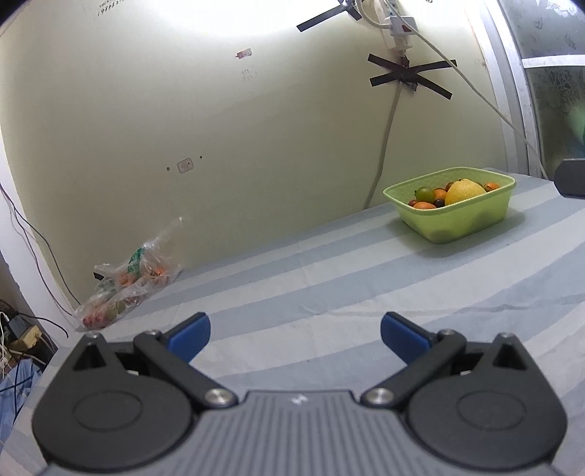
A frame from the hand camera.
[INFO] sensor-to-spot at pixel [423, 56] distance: 43.3 centimeters.
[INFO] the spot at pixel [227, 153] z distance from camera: 50.5 centimeters.
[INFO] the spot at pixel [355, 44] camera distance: 42.6 centimeters.
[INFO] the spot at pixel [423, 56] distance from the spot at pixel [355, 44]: 15.7 centimeters.
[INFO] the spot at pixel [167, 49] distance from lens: 40.0 centimeters.
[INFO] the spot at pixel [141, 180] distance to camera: 50.7 centimeters.
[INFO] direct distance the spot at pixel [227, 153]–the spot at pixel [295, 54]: 24.6 centimeters.
